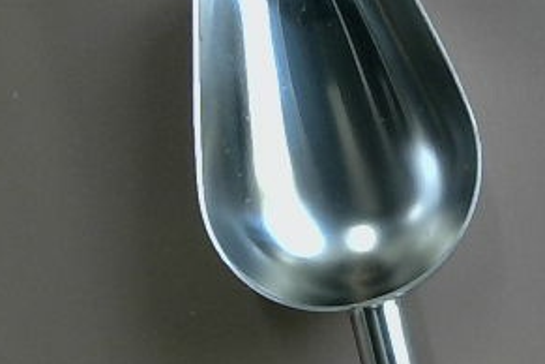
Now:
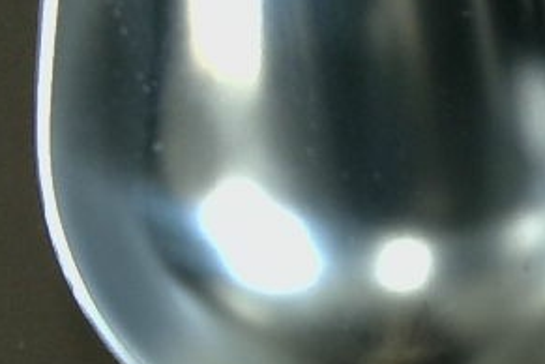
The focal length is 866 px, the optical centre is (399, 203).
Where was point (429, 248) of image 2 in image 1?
[372, 229]
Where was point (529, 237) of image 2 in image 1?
[413, 218]
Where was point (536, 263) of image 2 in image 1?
[417, 229]
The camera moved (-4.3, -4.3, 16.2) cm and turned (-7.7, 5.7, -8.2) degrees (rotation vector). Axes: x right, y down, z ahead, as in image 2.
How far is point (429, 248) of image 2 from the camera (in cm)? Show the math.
Same point in image 1: (372, 229)
Lens distortion: small
Corrected for the turn = (372, 229) rotated by (7.7, -5.7, 8.2) degrees = (290, 102)
Disparity in y = 102 − 248 = -146 px
Pixels from centre = 102 − 203 = -101 px
Depth = (focal length × move down − pixels from centre × move ahead) ÷ disparity = (866 × (-4.3) − (-101) × 16.2) ÷ (-146) = (-3723.8 − (-1636.2)) ÷ (-146) = -2087.6 ÷ (-146) = 14.3 cm
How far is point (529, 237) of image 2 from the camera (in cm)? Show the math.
Same point in image 1: (413, 218)
Lens distortion: small
Corrected for the turn = (413, 218) rotated by (7.7, -5.7, 8.2) degrees = (333, 97)
Disparity in x = 333 − 529 = -196 px
Pixels from centre = 333 − 399 = -66 px
Depth = (focal length × move right − pixels from centre × move ahead) ÷ disparity = (866 × (-4.3) − (-66) × 16.2) ÷ (-196) = (-3723.8 − (-1069.2)) ÷ (-196) = -2654.6 ÷ (-196) = 13.5 cm
